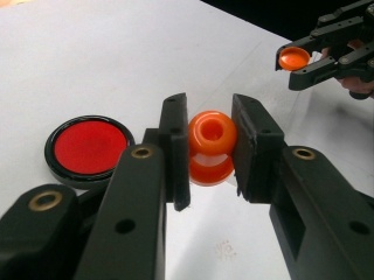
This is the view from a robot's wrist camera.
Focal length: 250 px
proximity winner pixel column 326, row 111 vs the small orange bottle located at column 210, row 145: the small orange bottle located at column 210, row 145
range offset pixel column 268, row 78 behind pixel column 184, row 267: 187 millimetres
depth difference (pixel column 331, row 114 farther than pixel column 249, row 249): 143 millimetres
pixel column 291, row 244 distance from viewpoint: 70 millimetres
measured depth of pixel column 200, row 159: 102 millimetres
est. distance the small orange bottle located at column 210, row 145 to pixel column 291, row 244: 44 millimetres
